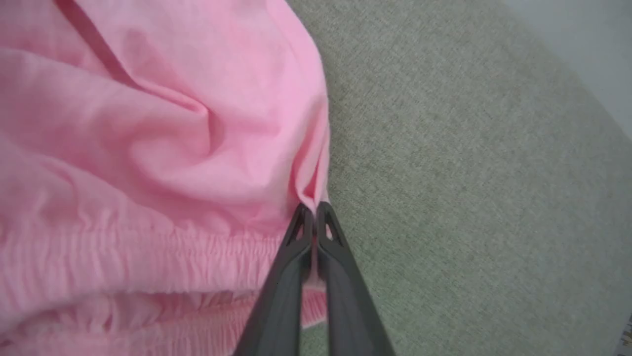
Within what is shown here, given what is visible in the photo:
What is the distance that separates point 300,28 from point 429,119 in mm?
84

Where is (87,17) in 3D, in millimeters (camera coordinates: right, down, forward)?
(-97, -68, 98)

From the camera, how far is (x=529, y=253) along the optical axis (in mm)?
145

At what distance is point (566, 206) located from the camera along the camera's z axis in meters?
0.16

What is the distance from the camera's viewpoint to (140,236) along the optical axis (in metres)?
0.09

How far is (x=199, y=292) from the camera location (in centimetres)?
10.1

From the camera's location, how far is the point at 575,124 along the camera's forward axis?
17.2cm

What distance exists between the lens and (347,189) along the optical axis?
121mm

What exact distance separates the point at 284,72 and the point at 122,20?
71mm

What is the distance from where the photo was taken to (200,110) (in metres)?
0.10

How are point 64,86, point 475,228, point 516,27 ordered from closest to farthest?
point 64,86 < point 475,228 < point 516,27

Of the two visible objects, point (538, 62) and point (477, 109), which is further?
point (538, 62)

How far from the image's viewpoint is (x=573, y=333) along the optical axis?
0.15 m

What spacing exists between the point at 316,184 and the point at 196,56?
77 millimetres

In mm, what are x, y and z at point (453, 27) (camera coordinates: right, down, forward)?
(89, -96, 152)

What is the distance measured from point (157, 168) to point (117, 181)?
0.055ft

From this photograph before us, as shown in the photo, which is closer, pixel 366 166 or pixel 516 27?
pixel 366 166

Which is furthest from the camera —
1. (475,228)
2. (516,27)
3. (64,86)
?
(516,27)

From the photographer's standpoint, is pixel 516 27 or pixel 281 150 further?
pixel 516 27

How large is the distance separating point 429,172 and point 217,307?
0.404 feet

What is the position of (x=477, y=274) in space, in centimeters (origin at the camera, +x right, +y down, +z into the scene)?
(9.2, 5.4, 13.4)

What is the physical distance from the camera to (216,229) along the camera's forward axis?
104mm

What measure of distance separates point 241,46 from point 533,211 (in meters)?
0.19
